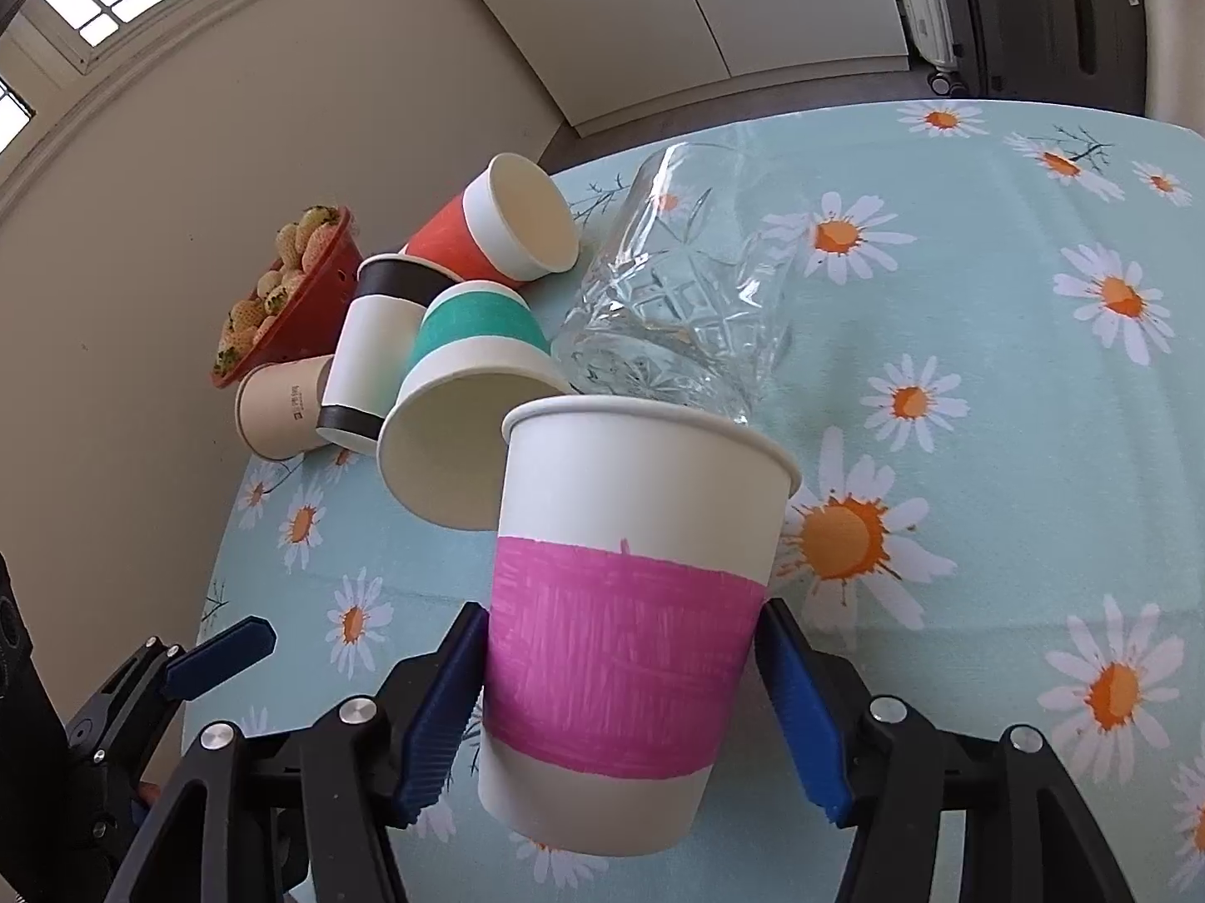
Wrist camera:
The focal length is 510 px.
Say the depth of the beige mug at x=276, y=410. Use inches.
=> 10.2 inches
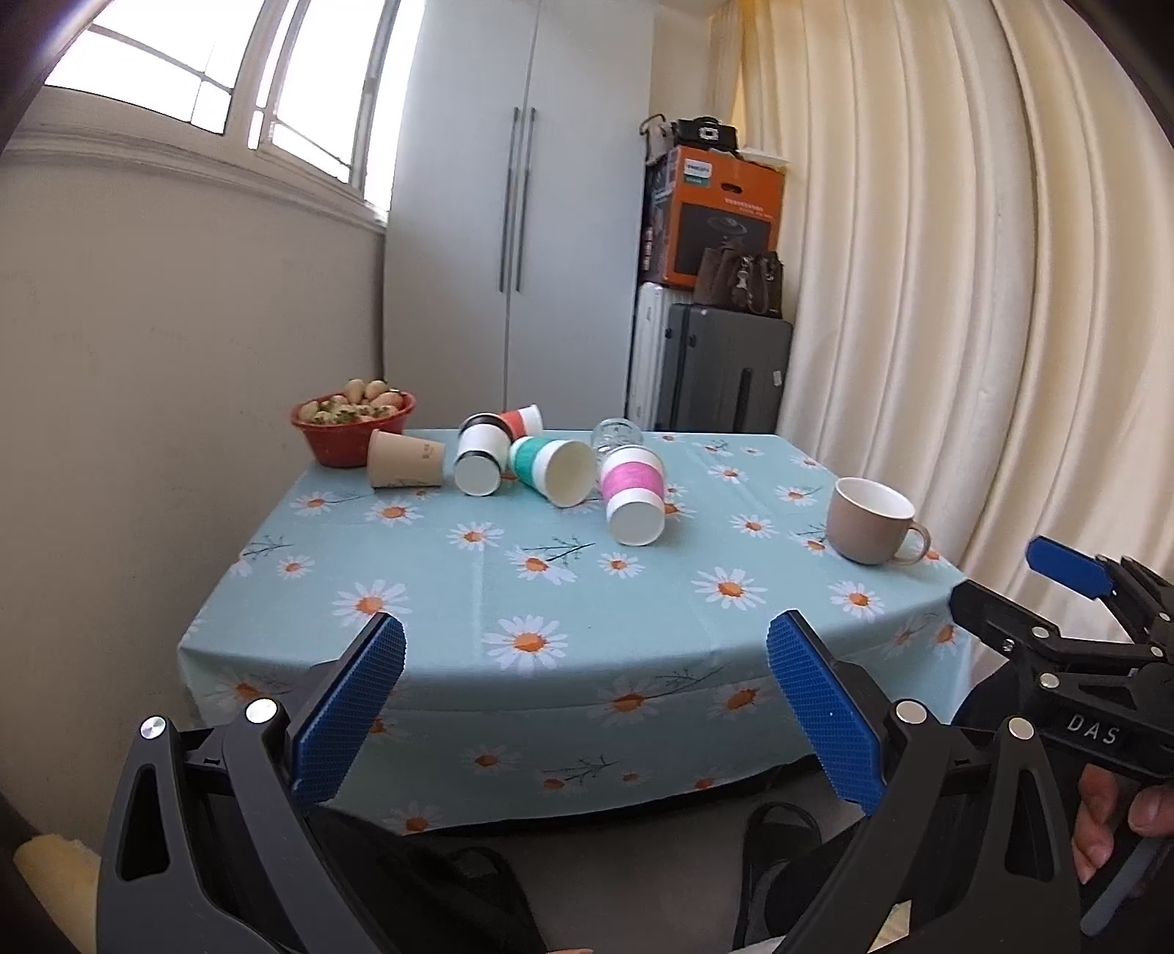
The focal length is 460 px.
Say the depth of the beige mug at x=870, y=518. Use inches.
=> 15.6 inches
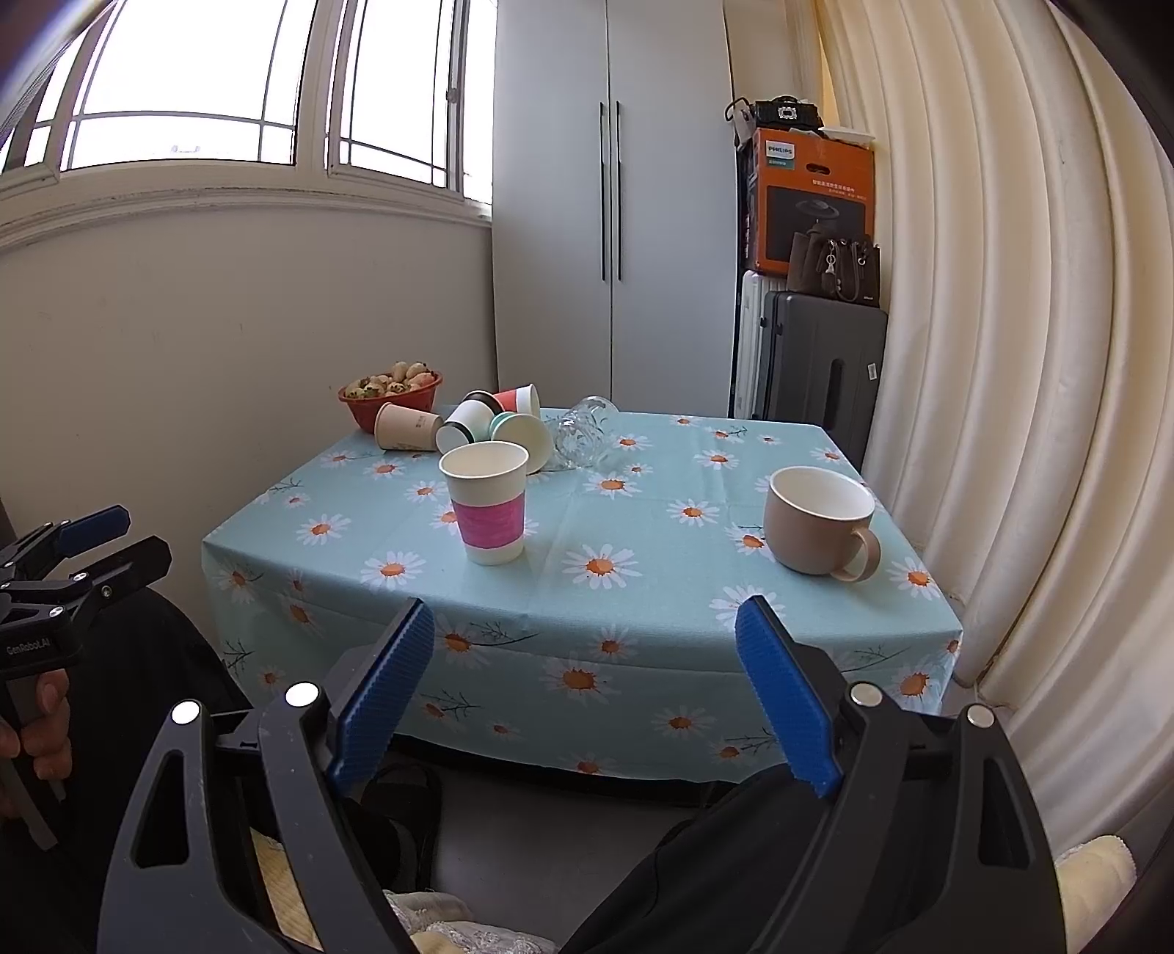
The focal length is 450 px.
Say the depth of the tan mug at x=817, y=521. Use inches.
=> 12.6 inches
